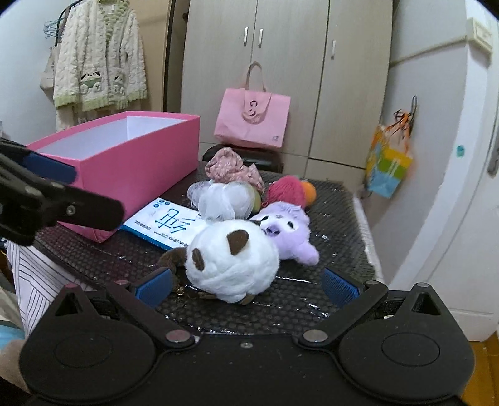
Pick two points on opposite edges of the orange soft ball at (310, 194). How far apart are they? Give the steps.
Physical size ~ 3.7 cm
Edge pixels: (307, 181), (312, 203)
Size in the image = sqrt((312 - 307)**2 + (203 - 181)**2) = 23 px
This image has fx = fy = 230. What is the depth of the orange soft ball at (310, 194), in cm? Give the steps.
Distance = focal length * physical size / size in the image = 230 * 3.7 / 23 = 37.0 cm
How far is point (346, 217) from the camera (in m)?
0.38
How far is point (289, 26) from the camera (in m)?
0.81
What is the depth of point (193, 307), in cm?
20.8
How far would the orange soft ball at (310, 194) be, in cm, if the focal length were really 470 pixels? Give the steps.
Distance = focal length * physical size / size in the image = 470 * 3.7 / 23 = 75.6 cm
